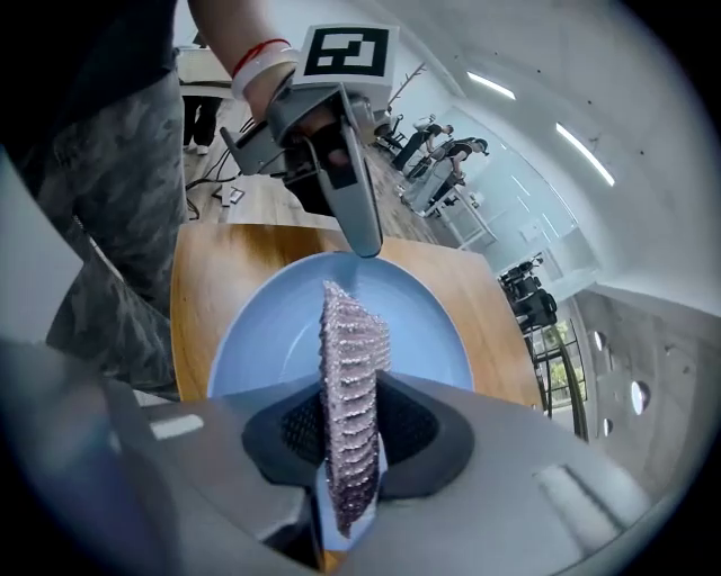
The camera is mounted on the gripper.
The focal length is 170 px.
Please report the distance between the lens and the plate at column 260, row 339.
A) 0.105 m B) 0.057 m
A)
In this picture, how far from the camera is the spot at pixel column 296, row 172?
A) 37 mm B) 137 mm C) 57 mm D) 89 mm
B)
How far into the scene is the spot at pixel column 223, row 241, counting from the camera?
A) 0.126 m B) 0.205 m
A)
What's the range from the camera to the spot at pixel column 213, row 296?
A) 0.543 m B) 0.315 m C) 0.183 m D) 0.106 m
D)
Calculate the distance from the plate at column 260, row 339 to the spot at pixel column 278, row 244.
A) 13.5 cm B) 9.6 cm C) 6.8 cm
B)
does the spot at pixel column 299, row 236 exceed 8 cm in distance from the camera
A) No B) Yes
B)
